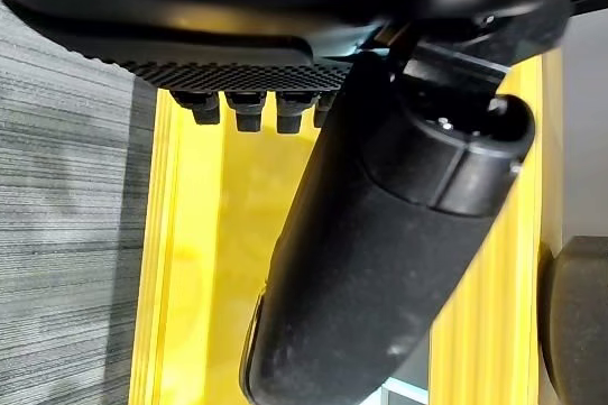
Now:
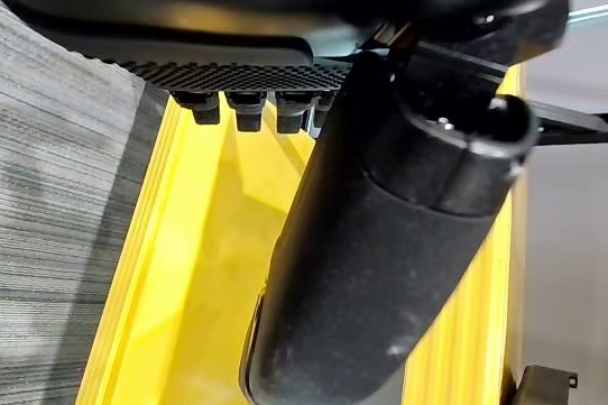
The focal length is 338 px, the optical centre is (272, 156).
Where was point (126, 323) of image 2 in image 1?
[166, 255]
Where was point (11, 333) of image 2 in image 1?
[67, 282]
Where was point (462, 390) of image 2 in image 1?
[496, 254]
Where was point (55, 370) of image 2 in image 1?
[114, 310]
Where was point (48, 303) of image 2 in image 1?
[94, 252]
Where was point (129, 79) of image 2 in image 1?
hidden
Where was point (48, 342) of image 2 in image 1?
[103, 286]
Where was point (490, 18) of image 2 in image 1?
on the gripper
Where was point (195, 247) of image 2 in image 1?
[219, 181]
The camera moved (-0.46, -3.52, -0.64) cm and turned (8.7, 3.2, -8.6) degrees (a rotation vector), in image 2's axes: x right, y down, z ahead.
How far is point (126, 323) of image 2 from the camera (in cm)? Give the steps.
In image 1: (166, 255)
Lens distortion: small
Corrected for the turn = (166, 255) rotated by (-8.7, -3.2, 8.6) degrees = (119, 296)
Shift in y = 296 - 323 = -27 px
Pixels from centre = 296 - 156 = 140 px
Depth = (focal length * move down - pixels from centre * move ahead) / shift = (338 * (-3.52) - 140 * (-0.64)) / (-27) = (-1189.76 - (-89.6)) / (-27) = -1100.16 / (-27) = 40.7 cm
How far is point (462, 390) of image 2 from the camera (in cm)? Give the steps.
In image 1: (496, 254)
Lens distortion: small
Corrected for the turn = (496, 254) rotated by (-8.7, -3.2, 8.6) degrees = (462, 341)
Shift in y = 341 - 390 = -49 px
Pixels from centre = 341 - 156 = 185 px
Depth = (focal length * move down - pixels from centre * move ahead) / shift = (338 * (-3.52) - 185 * (-0.64)) / (-49) = (-1189.76 - (-118.4)) / (-49) = -1071.36 / (-49) = 21.9 cm
